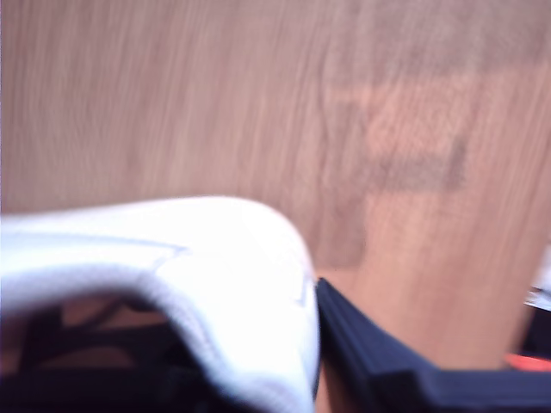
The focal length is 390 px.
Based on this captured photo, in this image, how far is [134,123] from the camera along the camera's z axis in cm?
16.3

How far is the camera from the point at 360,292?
17.3cm

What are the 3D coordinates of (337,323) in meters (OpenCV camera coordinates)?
(0.014, 0.030, 0.099)

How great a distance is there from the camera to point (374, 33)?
161mm

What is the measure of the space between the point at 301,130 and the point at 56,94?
102 millimetres

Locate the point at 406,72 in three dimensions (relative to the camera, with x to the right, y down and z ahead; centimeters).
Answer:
(5.2, -5.5, 16.3)

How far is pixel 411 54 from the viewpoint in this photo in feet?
0.531

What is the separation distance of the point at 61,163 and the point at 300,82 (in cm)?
10.5

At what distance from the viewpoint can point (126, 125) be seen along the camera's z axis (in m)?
0.163

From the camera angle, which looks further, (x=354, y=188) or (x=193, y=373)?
(x=354, y=188)

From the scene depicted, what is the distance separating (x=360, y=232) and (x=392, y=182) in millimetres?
25

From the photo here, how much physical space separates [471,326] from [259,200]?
0.110 metres

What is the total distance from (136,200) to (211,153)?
0.124 feet

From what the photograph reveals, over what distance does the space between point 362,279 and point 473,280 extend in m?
0.049

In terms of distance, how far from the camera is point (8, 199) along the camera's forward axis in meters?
0.166

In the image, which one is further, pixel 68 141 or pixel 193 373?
pixel 68 141

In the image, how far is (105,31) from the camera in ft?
0.523

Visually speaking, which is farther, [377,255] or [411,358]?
[377,255]

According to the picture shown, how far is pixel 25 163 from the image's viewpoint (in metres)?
0.164

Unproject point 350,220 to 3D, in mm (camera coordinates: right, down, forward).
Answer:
(30, 6, 169)

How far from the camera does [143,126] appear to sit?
0.536 feet
